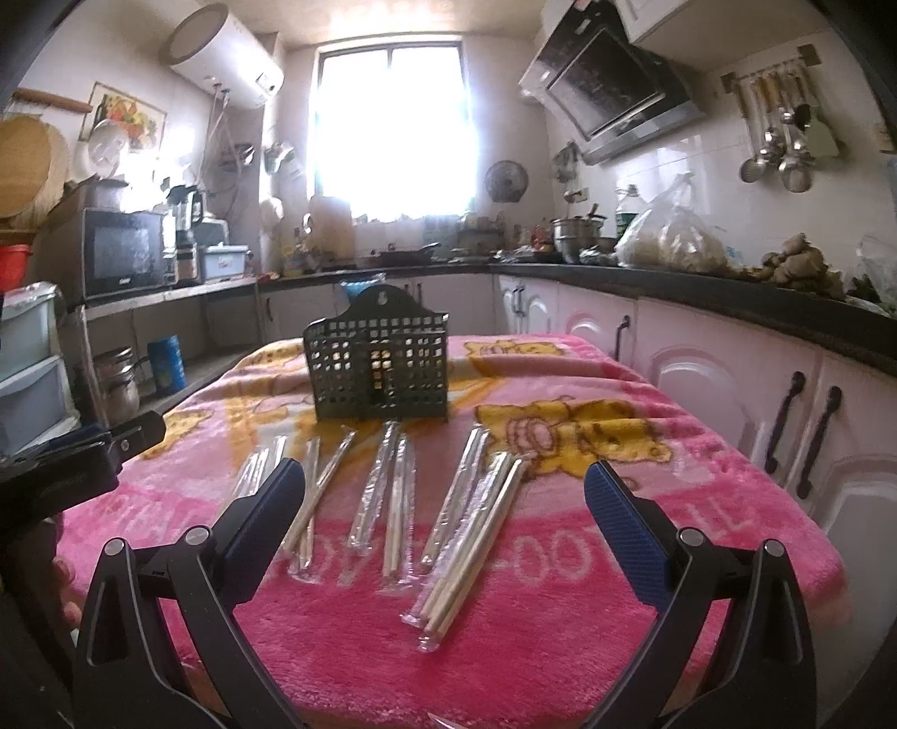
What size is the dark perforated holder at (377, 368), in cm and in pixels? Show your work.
Real size ≈ 17.6 cm
Edges: (375, 285), (375, 418)
Apparent size = 418 − 285 = 133 px
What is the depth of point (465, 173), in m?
2.122
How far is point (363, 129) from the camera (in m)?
1.993
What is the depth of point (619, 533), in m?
0.077
